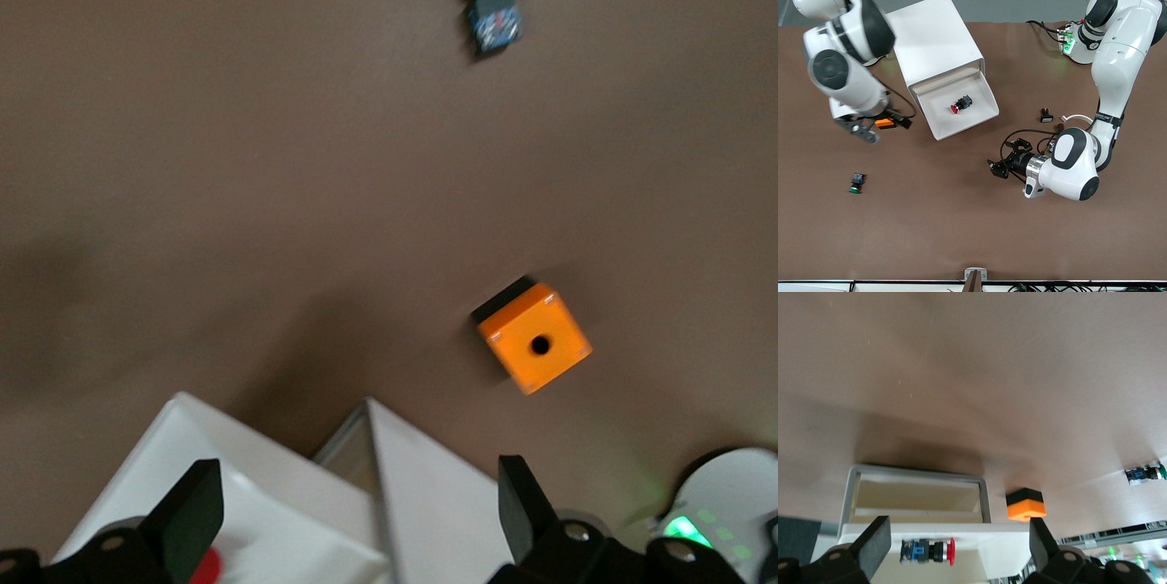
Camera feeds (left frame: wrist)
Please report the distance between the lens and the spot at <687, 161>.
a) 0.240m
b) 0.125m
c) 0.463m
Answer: c) 0.463m
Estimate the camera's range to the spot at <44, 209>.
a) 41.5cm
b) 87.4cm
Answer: a) 41.5cm
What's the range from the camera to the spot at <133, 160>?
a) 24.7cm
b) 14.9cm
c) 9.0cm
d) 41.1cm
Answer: d) 41.1cm
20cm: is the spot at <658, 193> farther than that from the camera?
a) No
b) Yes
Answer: b) Yes
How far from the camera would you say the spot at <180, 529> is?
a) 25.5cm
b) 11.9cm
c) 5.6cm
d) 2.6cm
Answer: b) 11.9cm
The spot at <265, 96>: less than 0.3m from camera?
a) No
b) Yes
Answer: a) No
